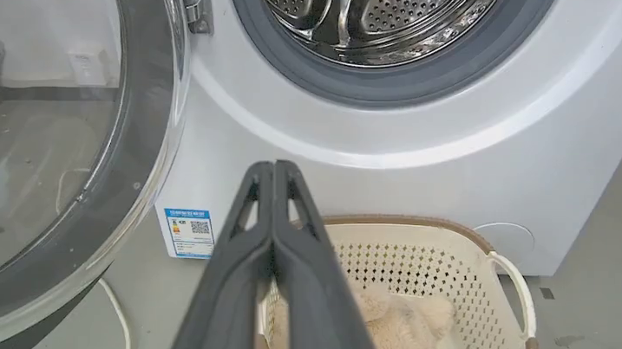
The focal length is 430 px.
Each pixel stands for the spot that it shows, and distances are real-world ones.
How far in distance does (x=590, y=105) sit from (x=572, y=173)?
0.10 m

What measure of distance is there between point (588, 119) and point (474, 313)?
0.914ft

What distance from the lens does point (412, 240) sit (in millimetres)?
604

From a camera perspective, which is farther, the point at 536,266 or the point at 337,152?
the point at 536,266

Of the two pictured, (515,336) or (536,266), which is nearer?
(515,336)

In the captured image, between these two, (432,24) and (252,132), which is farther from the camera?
(432,24)

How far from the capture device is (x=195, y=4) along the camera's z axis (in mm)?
415

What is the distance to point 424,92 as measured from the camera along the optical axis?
49.5cm

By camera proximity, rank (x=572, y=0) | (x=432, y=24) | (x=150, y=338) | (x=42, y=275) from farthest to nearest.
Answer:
(x=432, y=24)
(x=150, y=338)
(x=572, y=0)
(x=42, y=275)

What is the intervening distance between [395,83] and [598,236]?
54.0cm

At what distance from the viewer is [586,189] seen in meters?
0.55

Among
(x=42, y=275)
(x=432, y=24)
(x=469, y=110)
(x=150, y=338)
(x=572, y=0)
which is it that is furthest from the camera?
(x=432, y=24)

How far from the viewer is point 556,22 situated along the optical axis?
0.44 metres

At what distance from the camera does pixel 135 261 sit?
70.8cm

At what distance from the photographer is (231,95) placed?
504mm

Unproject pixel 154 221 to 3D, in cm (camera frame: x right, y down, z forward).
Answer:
(-28.5, 8.6, 76.6)

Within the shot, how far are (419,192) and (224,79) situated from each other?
28.8 cm

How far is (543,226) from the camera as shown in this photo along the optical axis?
0.60 metres

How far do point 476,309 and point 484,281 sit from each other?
4.4 cm

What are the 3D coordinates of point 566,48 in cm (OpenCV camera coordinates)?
(27.0, -13.4, 45.4)

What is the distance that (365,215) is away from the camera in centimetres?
59.5

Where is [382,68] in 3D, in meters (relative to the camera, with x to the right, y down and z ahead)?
(0.086, -0.129, 0.517)

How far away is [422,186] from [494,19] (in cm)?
21.6
